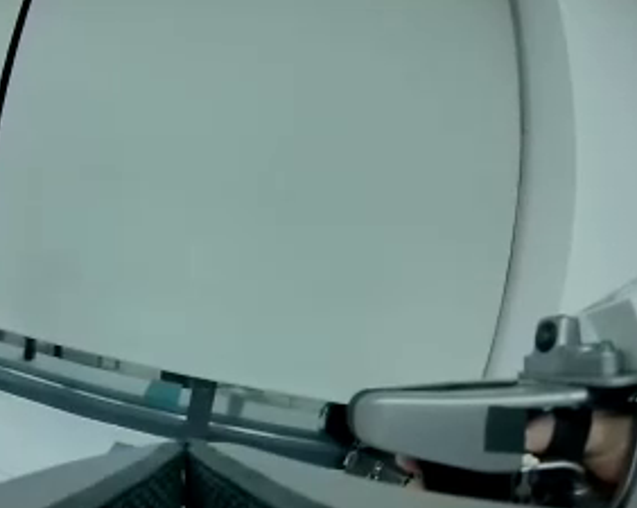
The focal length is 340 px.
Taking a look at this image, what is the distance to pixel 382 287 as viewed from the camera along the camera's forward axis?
3.422 feet

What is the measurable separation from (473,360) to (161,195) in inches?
43.33

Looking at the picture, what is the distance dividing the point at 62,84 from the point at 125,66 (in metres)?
0.215

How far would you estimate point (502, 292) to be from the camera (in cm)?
115.3

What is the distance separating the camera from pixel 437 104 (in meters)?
1.086

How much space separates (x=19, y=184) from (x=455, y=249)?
4.489ft

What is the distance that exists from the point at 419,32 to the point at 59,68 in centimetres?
115.5

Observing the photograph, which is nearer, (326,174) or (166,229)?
(166,229)

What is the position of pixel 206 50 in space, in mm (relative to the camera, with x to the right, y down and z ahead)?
(-289, -616, 910)

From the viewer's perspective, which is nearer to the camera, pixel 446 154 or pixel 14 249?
pixel 14 249

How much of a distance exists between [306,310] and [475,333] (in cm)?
57.0

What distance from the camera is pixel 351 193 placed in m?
1.015

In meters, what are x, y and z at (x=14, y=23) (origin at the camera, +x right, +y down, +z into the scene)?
(-0.945, -0.854, 0.742)

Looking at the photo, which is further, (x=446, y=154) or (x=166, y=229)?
(x=446, y=154)

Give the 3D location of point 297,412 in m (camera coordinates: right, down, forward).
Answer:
(-0.062, 0.679, 1.416)

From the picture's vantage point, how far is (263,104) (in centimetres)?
95.2

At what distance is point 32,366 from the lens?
3.321 ft

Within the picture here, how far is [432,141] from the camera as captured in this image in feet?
3.543

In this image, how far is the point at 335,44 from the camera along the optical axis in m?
1.006

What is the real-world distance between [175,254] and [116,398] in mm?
643

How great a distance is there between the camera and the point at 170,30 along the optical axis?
88.2cm
